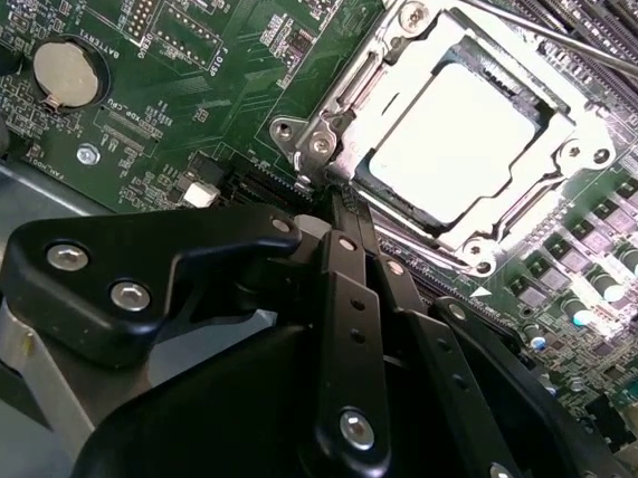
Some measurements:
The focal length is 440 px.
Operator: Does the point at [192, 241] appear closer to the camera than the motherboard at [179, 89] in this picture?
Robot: Yes.
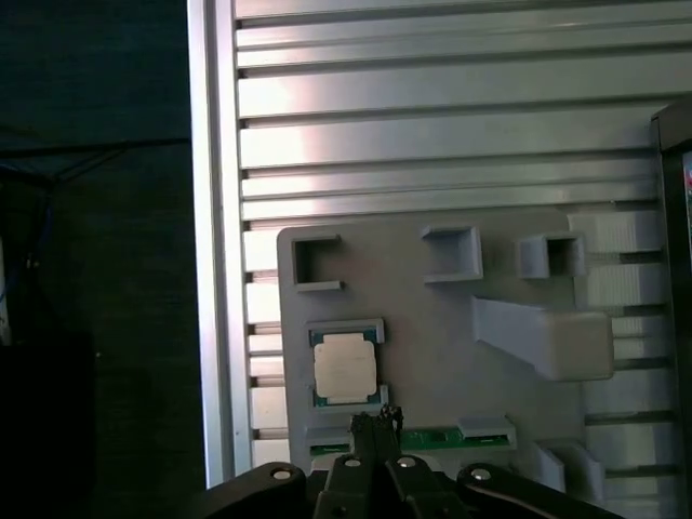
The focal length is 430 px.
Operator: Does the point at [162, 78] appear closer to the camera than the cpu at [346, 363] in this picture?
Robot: No.
